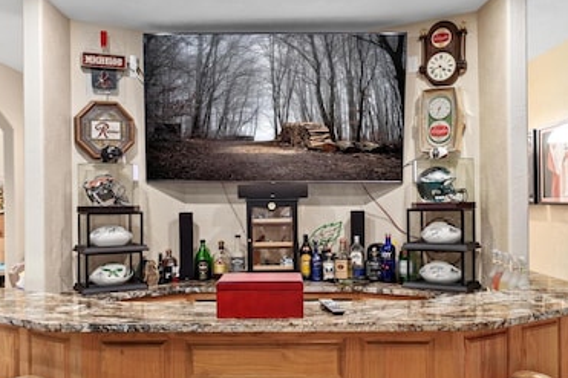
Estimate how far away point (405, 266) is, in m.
3.896
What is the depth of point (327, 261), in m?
4.023
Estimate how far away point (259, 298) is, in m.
2.146
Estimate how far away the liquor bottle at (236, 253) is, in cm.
425.0
